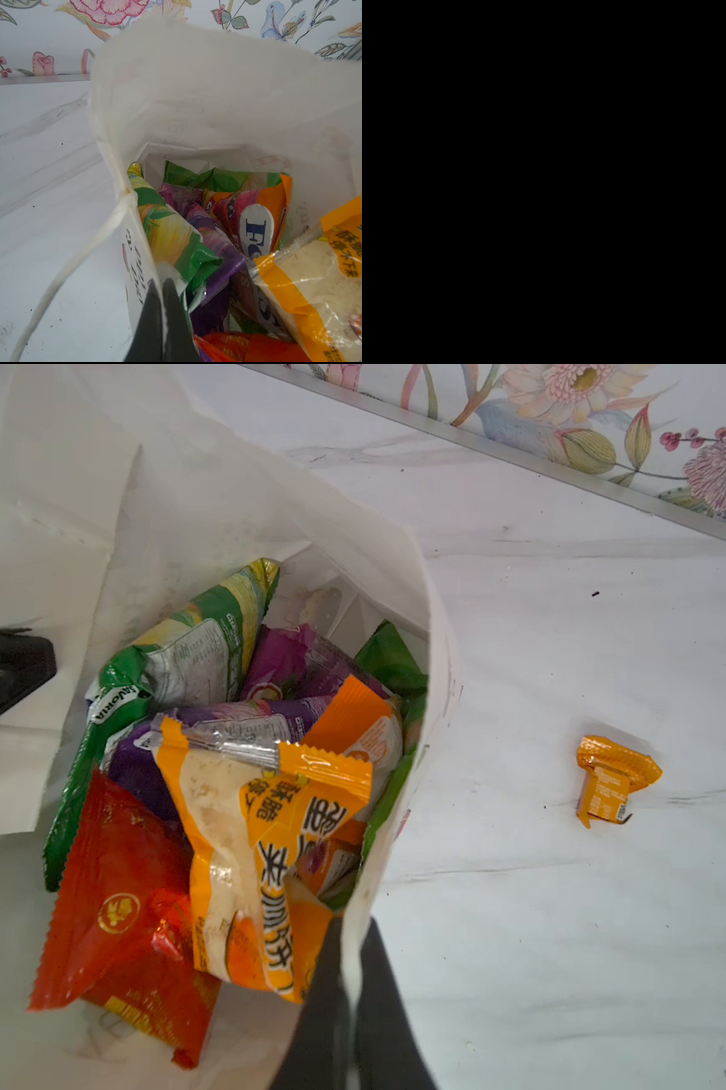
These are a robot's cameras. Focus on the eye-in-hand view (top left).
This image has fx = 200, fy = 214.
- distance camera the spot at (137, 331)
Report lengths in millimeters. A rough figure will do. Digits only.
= 66
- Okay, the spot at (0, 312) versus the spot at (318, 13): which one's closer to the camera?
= spot at (0, 312)
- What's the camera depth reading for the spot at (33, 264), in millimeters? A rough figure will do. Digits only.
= 310
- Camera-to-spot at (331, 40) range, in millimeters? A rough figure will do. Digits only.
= 647
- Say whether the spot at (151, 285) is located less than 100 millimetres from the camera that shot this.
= yes
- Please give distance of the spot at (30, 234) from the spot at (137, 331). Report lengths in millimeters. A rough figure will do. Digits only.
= 355
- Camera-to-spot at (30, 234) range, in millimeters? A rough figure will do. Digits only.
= 323
